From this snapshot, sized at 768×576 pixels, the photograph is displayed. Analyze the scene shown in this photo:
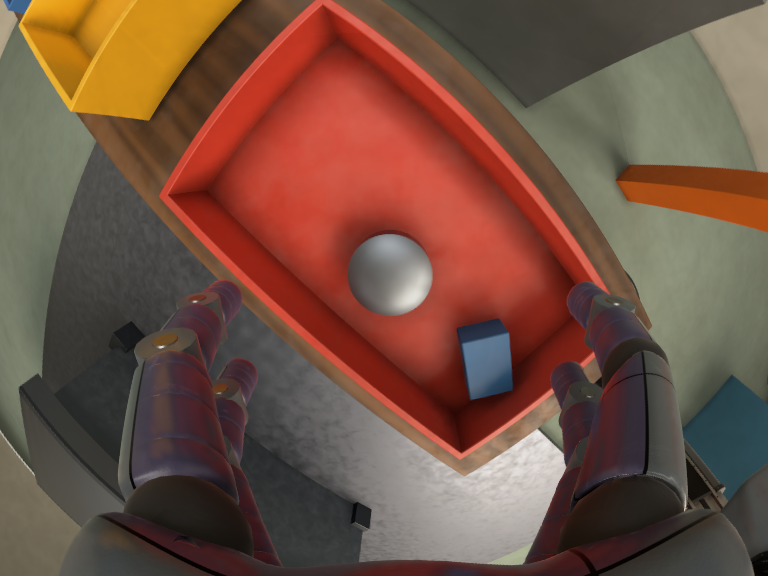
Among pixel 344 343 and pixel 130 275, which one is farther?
pixel 130 275

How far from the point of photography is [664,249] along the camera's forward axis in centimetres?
119.1

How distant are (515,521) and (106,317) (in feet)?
9.766

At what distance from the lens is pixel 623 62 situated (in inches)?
36.74

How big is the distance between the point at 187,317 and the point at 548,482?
2239mm

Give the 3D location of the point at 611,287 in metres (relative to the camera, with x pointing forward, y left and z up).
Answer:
(0.424, -0.356, 0.001)

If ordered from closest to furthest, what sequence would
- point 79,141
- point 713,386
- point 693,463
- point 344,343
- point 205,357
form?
point 205,357 → point 344,343 → point 693,463 → point 79,141 → point 713,386

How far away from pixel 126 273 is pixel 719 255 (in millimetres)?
3280

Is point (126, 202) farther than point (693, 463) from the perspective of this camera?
Yes

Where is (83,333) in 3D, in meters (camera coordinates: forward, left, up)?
(1.473, 1.965, -0.297)

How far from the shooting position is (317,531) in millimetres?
1387

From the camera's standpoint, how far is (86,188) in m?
1.176

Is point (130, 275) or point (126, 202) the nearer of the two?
point (126, 202)

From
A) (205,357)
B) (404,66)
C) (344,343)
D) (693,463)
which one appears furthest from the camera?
(693,463)

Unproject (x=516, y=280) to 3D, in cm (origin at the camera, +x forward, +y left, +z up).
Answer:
(39.5, -17.0, 1.0)

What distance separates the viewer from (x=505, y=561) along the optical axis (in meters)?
2.107

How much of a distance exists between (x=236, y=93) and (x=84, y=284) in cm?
197.4

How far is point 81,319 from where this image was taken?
4.722ft

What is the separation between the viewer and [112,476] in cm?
77.3

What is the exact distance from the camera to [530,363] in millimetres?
411

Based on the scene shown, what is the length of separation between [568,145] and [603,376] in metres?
1.370

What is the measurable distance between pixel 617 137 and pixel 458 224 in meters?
1.288

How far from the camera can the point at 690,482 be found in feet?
1.395
